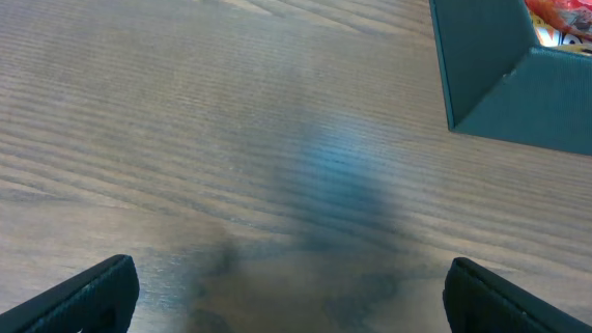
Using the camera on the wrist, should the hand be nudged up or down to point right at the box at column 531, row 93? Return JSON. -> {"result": "up"}
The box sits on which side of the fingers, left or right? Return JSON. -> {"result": "right"}
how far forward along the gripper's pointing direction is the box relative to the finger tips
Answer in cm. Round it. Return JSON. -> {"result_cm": 12}
